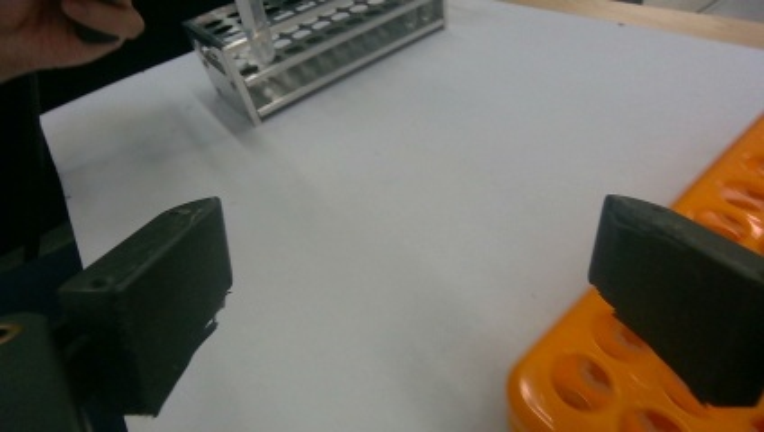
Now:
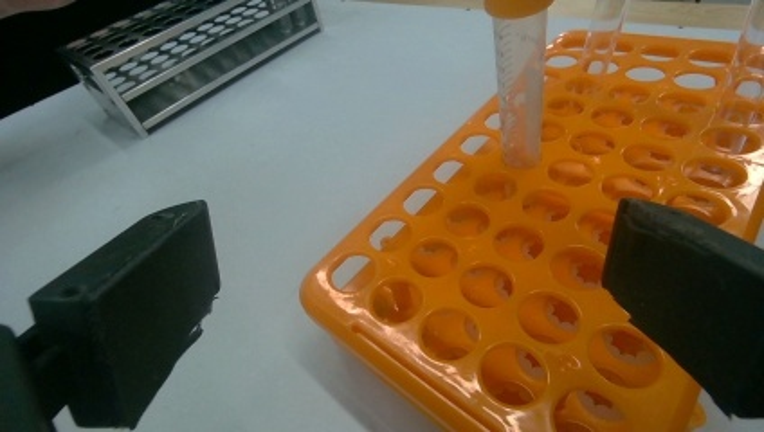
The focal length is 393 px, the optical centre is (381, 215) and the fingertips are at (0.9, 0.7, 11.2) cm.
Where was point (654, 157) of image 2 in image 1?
out of view
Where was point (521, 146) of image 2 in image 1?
out of view
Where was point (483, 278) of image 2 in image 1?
out of view
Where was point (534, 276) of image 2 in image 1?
out of view
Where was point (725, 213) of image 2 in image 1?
out of view
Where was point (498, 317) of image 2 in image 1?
out of view
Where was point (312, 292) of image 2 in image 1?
[528, 395]
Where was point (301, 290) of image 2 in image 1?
[510, 387]
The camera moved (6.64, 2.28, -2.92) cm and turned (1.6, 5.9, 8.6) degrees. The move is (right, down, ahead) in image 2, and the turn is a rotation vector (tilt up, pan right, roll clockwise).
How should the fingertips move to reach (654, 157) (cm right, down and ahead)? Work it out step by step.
In image 1: out of view, so can't triangulate
Depth by eye ≈ 16.4 cm
Right of the camera = (x - centre x) * depth / focal length = (654 - 381) * 16.4 / 393 = 11.4 cm
Down from the camera = (y - centre y) * depth / focal length = (157 - 215) * 16.4 / 393 = -2.4 cm
Offset = (right, down, depth) - fingertips = (11.4, -2.4, 16.4) - (0.9, 0.7, 11.2) = (10.5, -3.1, 5.2) cm
Would the fingertips close on that exact spot? no
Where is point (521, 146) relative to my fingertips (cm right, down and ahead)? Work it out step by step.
In image 1: out of view, so can't triangulate
Depth by eye ≈ 16.4 cm
Right of the camera = (x - centre x) * depth / focal length = (521 - 381) * 16.4 / 393 = 5.8 cm
Down from the camera = (y - centre y) * depth / focal length = (146 - 215) * 16.4 / 393 = -2.9 cm
Offset = (right, down, depth) - fingertips = (5.8, -2.9, 16.4) - (0.9, 0.7, 11.2) = (4.9, -3.6, 5.2) cm
Would the fingertips close on that exact spot? no
